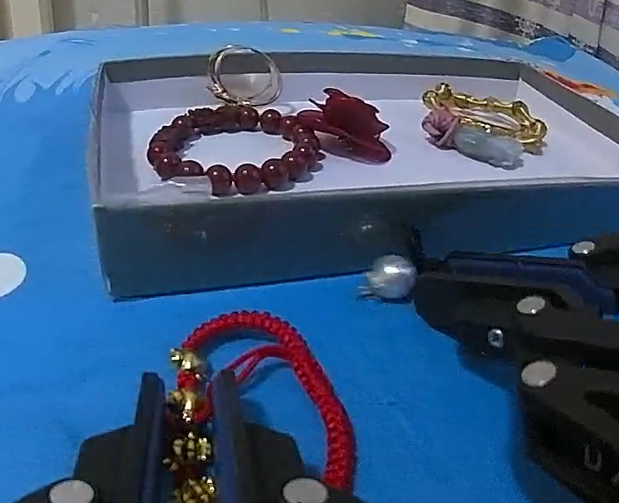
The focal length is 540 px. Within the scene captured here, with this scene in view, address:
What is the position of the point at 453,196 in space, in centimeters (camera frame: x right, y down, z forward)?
(4.8, -1.8, 17.5)

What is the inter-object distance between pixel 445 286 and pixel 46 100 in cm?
28.0

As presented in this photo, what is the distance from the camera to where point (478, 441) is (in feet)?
0.425

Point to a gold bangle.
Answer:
(527, 131)

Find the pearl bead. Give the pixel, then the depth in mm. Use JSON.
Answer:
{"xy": [394, 281], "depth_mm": 167}

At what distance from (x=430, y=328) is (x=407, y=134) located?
15.4 centimetres

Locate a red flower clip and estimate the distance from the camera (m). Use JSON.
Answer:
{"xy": [353, 124], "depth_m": 0.251}

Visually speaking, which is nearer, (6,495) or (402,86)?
(6,495)

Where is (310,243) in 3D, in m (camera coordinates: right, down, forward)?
(0.000, -0.003, 0.167)

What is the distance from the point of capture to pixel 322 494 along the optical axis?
7.9 centimetres

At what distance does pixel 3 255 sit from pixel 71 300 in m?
0.040

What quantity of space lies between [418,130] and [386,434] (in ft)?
0.670

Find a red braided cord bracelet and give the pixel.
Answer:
[335,410]

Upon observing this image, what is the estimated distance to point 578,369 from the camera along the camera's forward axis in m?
0.092

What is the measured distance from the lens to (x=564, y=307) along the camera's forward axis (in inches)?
4.65

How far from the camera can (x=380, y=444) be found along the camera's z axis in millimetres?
126

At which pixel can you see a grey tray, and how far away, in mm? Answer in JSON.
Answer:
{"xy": [279, 243], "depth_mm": 164}

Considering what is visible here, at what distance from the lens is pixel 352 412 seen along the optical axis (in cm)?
13.4

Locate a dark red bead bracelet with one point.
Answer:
(234, 184)

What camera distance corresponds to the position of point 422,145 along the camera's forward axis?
0.279 m

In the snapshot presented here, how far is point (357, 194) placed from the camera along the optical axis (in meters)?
0.162

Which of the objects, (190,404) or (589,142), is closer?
(190,404)

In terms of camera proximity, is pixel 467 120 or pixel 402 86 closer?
pixel 467 120
